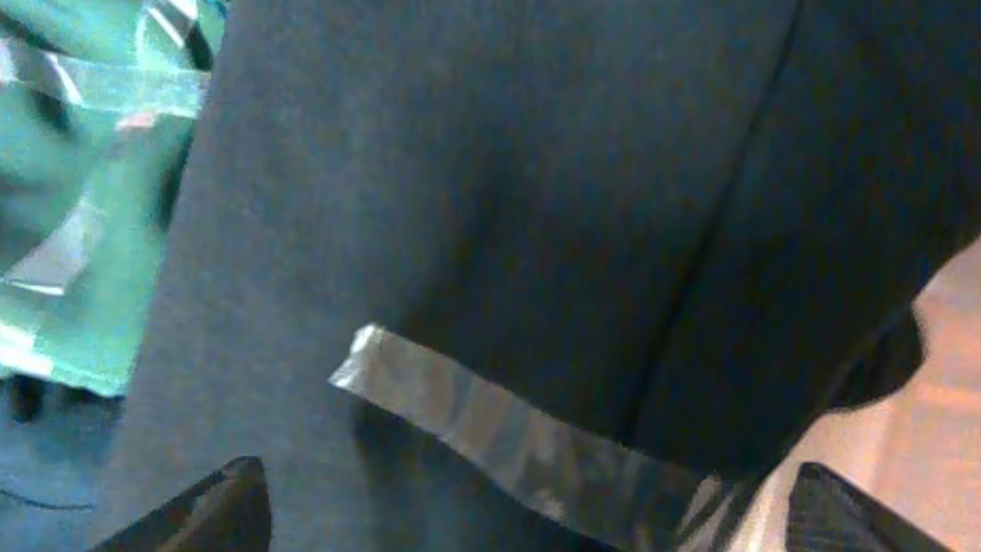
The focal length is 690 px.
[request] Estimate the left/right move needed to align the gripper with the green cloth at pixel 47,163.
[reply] 11.8 cm to the left
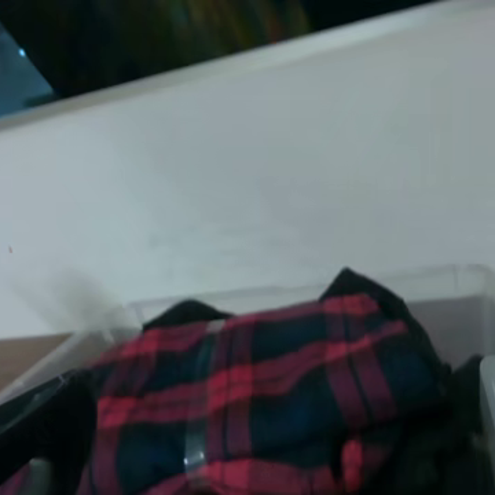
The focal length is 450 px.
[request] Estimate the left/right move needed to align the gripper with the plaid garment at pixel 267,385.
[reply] 3.0 cm to the left
